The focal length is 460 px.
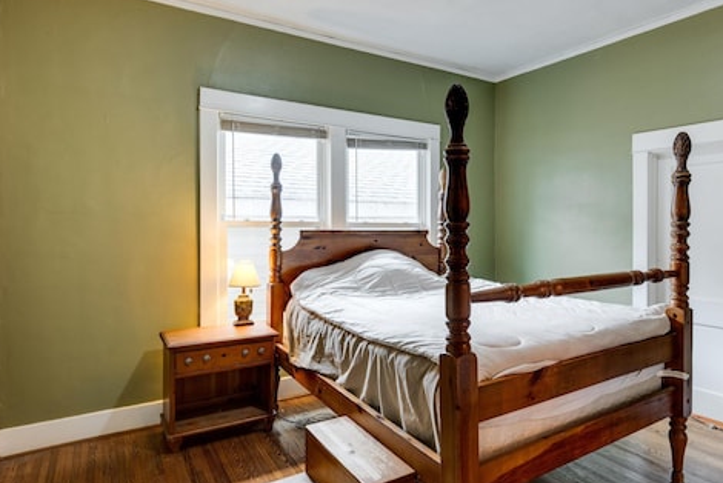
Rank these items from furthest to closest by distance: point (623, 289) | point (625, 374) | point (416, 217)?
point (416, 217)
point (623, 289)
point (625, 374)

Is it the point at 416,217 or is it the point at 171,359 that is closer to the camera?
the point at 171,359

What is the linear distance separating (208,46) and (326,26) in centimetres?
86

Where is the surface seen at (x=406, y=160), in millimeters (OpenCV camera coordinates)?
(412, -718, 4010)

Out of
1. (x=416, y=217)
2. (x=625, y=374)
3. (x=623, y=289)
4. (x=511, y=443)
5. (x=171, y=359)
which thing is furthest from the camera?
(x=416, y=217)

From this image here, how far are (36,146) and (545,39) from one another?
3.54 metres

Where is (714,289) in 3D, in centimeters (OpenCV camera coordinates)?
(242, 33, 297)

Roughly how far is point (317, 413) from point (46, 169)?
227 centimetres

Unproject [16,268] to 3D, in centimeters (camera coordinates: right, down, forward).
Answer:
(-193, 15, 273)

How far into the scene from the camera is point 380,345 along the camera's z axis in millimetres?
1917

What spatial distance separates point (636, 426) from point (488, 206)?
273cm

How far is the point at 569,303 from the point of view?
2.50m

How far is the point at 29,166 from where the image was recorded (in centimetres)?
275

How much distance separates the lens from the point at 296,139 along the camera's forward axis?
11.5 ft

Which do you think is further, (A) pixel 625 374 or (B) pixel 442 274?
(B) pixel 442 274

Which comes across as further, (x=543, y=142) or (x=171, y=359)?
(x=543, y=142)

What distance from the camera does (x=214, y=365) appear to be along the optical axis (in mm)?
2798

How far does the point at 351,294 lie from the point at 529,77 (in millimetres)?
2704

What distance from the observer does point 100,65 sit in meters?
2.89

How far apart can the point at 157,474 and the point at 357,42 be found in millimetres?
3214

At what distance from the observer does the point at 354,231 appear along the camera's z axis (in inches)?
138

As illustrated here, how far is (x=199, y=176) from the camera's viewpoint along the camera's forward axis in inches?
124

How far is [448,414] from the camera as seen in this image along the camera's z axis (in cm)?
146
